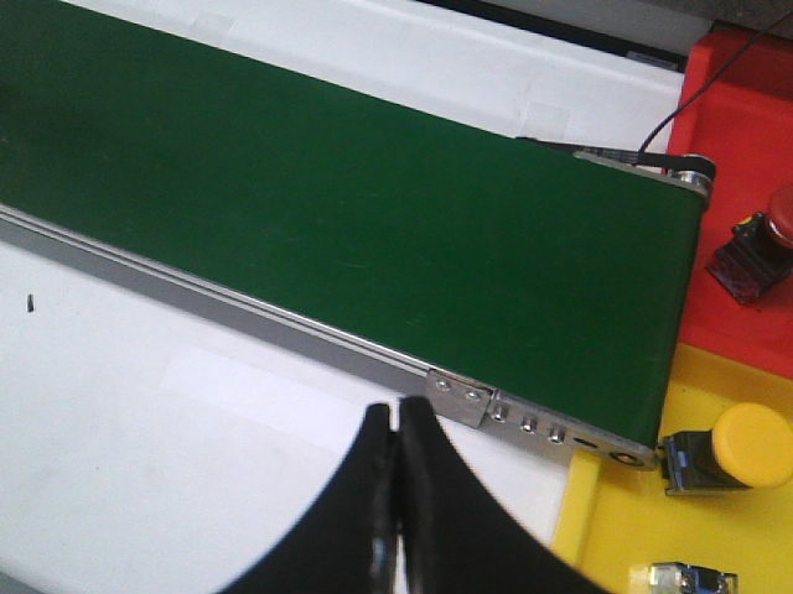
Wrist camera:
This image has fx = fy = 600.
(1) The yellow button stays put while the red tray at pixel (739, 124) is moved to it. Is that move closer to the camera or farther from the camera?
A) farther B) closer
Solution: B)
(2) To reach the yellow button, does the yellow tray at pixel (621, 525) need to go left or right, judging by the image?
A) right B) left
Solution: A)
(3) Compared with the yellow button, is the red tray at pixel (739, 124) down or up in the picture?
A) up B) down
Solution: A)
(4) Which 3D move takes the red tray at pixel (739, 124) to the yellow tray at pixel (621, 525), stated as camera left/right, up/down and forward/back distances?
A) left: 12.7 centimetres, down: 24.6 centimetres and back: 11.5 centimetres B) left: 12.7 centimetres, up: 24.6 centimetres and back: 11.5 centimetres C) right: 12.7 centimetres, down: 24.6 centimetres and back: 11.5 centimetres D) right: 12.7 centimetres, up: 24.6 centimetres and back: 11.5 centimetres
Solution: A)
